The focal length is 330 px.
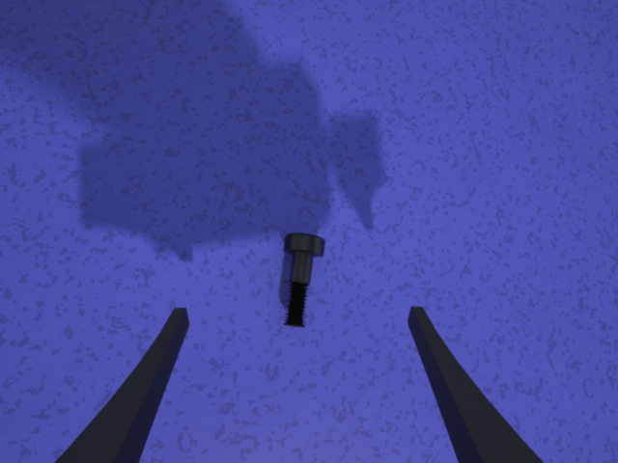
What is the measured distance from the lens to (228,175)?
0.644 feet

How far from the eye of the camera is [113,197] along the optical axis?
7.18 inches

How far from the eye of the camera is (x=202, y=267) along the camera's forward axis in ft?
0.60

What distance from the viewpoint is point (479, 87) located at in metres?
0.24

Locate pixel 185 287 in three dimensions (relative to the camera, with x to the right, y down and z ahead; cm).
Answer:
(-6.7, 3.1, 18.0)

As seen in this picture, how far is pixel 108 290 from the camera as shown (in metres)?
0.17

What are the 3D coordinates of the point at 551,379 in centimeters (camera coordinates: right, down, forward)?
(15.2, 9.2, 20.6)

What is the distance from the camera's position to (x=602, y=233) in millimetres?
235

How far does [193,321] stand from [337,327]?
0.261 feet

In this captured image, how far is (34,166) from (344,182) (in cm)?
17.3

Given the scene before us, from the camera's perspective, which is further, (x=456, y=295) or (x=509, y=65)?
(x=509, y=65)

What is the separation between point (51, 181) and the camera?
178mm

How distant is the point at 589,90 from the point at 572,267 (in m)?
0.15

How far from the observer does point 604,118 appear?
25.7 centimetres

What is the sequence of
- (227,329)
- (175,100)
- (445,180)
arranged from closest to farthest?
(227,329), (175,100), (445,180)

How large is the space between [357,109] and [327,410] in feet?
0.61

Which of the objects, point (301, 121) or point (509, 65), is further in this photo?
point (509, 65)
